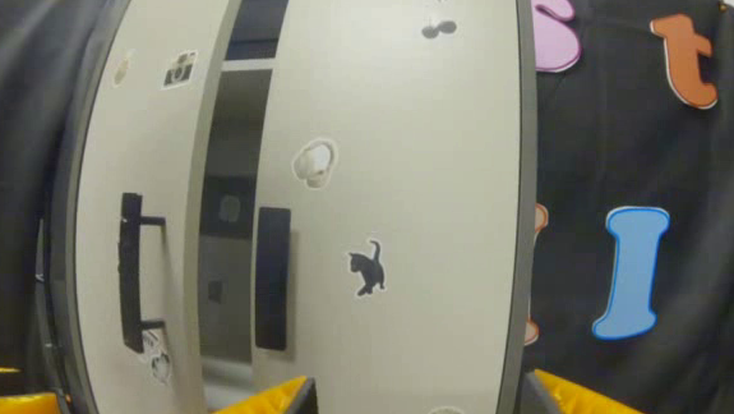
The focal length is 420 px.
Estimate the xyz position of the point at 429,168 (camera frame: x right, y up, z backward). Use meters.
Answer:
(0.053, 0.038, -0.342)

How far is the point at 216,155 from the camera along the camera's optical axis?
27.50 inches

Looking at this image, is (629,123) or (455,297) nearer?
(455,297)

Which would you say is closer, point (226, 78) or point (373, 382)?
point (373, 382)

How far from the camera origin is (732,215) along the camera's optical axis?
59.1 cm

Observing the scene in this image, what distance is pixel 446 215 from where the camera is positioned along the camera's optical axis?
0.337 m

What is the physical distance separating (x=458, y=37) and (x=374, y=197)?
19.2 cm

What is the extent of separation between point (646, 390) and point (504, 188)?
0.738 metres

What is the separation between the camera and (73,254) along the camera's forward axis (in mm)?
361

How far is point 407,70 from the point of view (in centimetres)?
35.3

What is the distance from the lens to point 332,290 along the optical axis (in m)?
0.342

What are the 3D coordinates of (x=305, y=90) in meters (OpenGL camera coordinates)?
(-0.058, 0.122, -0.361)

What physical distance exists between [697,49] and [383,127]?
82.6cm

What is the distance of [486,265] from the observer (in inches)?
12.97

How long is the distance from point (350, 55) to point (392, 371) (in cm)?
32.8

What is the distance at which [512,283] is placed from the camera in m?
0.326

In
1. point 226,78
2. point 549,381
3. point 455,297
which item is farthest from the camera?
point 226,78

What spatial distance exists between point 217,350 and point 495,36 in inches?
28.57

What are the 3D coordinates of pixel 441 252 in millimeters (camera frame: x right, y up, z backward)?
(62, -43, -334)

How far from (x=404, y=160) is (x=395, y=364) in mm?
202

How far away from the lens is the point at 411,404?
32.6cm

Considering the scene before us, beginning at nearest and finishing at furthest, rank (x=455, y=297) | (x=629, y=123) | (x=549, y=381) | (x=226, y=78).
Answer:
(x=549, y=381) → (x=455, y=297) → (x=226, y=78) → (x=629, y=123)

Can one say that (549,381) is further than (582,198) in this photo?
No
